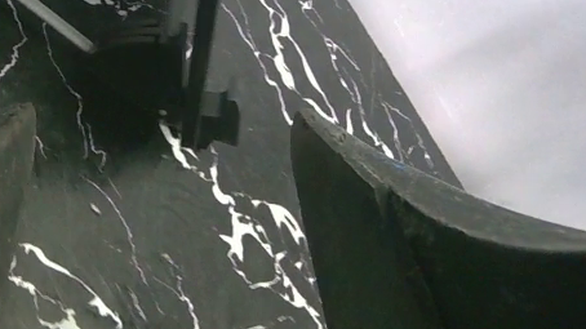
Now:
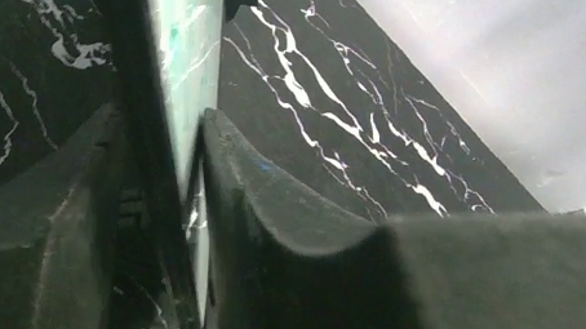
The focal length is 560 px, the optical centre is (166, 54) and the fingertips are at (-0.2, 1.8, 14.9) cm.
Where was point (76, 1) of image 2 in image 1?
out of view
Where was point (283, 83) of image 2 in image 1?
[272, 62]
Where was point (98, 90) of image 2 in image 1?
[103, 28]
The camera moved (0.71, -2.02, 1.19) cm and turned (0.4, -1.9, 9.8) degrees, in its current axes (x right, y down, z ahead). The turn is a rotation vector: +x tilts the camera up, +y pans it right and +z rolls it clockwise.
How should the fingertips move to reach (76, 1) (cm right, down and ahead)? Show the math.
Same point in image 1: out of view, so can't triangulate
Depth ≈ 24.2 cm
Right of the camera = (x − centre x) × depth / focal length = (76 − 166) × 24.2 / 560 = -3.9 cm
Down from the camera = (y − centre y) × depth / focal length = (1 − 54) × 24.2 / 560 = -2.3 cm
From the fingertips = (right, down, depth) − fingertips = (-3.9, -2.3, 24.2) − (-0.2, 1.8, 14.9) = (-3.7, -4.1, 9.3) cm
Between the fingers? no
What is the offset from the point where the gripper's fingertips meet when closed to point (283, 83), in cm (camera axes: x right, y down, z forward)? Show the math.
Same point in image 1: (272, 62)
Lens distortion: small
Without the rotation = (272, 62) rotated by (-0.4, 1.9, -9.8) degrees = (291, 46)
Parallax in y = 46 − 83 = -37 px
Pixels from centre = 46 − 54 = -8 px
Depth = (focal length × move down − pixels from centre × move ahead) / parallax = (560 × (-2.02) − (-8) × 1.19) / (-37) = (-1131.2 − (-9.52)) / (-37) = -1121.68 / (-37) = 30.3 cm
Right of the camera = (x − centre x) × depth / focal length = (283 − 166) × 30.3 / 560 = 6.3 cm
Down from the camera = (y − centre y) × depth / focal length = (83 − 54) × 30.3 / 560 = 1.6 cm
From the fingertips = (right, down, depth) − fingertips = (6.3, 1.6, 30.3) − (-0.2, 1.8, 14.9) = (6.5, -0.2, 15.4) cm
Between the fingers? no
